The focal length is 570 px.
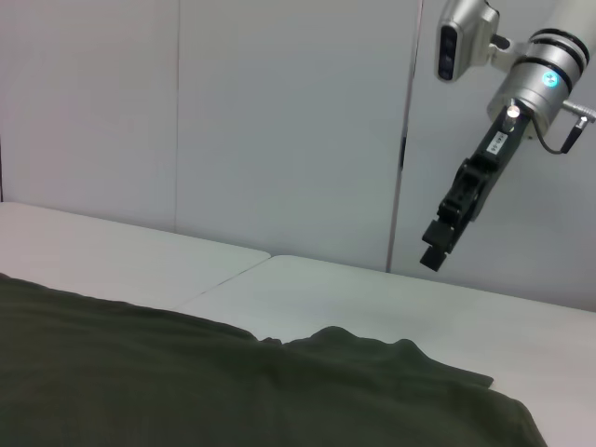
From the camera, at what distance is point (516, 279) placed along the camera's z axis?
77.2cm

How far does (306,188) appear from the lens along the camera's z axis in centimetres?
86.7

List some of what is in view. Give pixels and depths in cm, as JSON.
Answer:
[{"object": "shirt", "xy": [187, 382], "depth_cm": 47.7}, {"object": "pale wall", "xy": [280, 122], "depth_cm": 86.2}]

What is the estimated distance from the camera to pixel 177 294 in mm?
684

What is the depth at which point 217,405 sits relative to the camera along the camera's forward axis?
1.461 feet

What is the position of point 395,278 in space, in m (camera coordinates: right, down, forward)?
(0.147, 0.075, 0.809)

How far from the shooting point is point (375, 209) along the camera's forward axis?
2.714ft

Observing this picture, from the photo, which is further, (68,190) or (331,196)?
(68,190)

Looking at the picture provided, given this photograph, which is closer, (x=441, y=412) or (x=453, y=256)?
(x=441, y=412)

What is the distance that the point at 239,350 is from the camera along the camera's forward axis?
52.0 cm

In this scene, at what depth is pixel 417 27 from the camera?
0.76 meters

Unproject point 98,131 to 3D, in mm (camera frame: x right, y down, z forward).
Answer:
(-336, -165, 992)

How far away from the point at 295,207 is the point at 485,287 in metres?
0.30

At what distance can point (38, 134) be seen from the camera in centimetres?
103.7

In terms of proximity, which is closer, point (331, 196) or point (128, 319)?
point (128, 319)

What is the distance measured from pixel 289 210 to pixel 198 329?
349 millimetres

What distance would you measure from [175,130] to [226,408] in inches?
23.41

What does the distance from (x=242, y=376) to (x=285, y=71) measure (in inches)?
19.89
